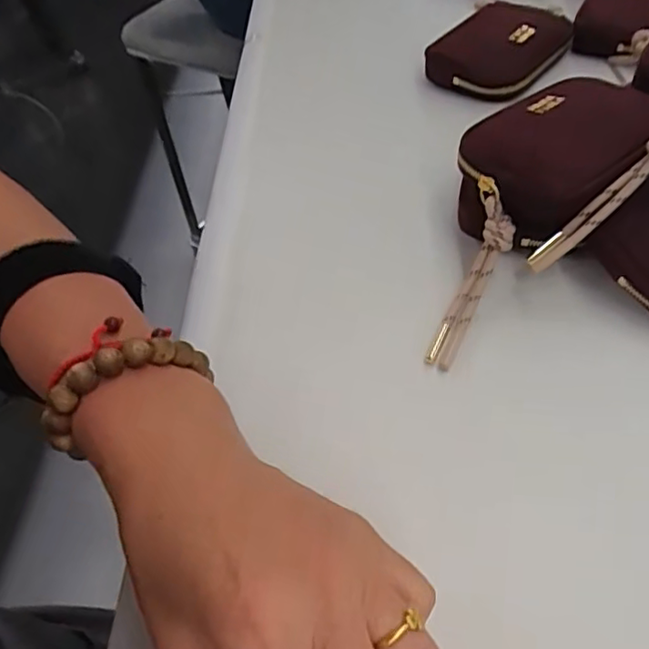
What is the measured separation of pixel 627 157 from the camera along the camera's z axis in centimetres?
29.9

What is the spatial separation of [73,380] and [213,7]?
1.044m

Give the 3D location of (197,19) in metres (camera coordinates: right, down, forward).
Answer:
(-0.231, -0.567, 1.211)

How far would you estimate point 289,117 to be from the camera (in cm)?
88.8

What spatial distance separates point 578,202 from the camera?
305 mm

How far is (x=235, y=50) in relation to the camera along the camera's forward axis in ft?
3.487

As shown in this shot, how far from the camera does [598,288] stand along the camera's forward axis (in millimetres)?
306

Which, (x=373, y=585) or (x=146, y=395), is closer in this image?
(x=373, y=585)

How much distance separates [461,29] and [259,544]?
44.7 cm

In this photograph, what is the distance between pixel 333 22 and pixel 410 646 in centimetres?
74.1

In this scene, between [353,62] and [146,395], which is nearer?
[146,395]

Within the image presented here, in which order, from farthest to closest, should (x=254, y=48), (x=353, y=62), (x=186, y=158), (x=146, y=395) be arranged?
(x=186, y=158)
(x=353, y=62)
(x=254, y=48)
(x=146, y=395)

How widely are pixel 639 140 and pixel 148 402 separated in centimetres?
26.6

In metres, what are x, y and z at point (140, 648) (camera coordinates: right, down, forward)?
(-0.076, 0.135, 0.251)

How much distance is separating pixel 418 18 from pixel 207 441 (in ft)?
1.865

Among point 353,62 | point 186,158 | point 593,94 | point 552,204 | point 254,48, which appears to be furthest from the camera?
point 186,158

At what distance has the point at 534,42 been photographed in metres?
0.447

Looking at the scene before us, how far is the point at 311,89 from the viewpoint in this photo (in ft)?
2.787

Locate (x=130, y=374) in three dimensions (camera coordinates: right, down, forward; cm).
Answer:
(-7.0, 1.9, 23.0)

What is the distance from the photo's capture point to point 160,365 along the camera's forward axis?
0.778 ft

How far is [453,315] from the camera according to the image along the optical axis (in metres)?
0.312

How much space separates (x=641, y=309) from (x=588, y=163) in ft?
0.268

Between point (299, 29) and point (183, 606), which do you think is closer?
point (183, 606)
